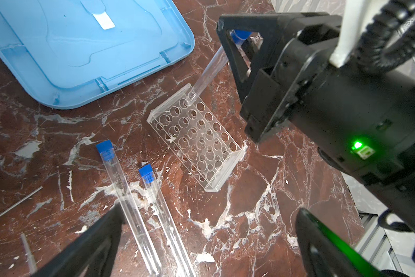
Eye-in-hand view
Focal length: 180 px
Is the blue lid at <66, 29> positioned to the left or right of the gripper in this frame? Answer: left
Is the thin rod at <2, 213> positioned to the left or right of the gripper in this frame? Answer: left
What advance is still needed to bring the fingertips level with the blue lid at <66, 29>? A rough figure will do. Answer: 20 cm
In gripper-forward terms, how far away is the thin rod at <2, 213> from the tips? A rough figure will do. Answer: 5 cm
